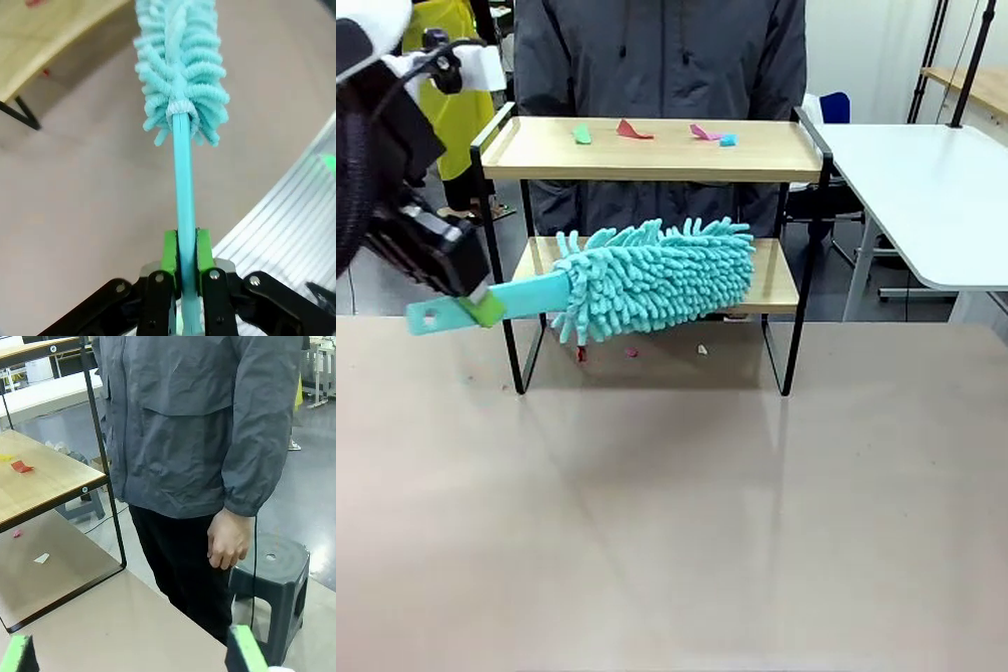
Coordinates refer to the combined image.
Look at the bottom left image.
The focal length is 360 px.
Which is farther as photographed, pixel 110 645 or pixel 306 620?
pixel 306 620

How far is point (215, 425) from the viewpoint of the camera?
61.1 cm

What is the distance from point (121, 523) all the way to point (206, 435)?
5.895 ft

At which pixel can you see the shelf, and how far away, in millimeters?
[10, 481], 487 millimeters

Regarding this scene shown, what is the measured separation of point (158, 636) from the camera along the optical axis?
1.433 feet

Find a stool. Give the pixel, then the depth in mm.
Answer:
(277, 576), 1128 mm

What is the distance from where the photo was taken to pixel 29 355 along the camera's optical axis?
0.348 meters

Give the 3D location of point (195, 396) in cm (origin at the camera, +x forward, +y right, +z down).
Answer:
(58.2, 4.9, -17.7)

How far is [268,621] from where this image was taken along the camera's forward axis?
4.663ft

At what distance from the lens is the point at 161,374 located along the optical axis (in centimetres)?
59.2

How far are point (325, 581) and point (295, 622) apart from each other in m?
0.410

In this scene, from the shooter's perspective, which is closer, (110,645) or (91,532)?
(110,645)

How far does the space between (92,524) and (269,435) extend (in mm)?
1975

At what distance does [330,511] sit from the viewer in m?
2.079

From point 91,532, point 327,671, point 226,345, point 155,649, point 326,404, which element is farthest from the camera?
point 326,404

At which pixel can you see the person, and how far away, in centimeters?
(196,435), 62.0 centimeters

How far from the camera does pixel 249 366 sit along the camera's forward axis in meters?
0.501

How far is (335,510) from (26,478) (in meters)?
2.011

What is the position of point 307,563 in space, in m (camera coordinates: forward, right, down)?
(1.227, 0.505, 0.204)

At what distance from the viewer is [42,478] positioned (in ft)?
1.588
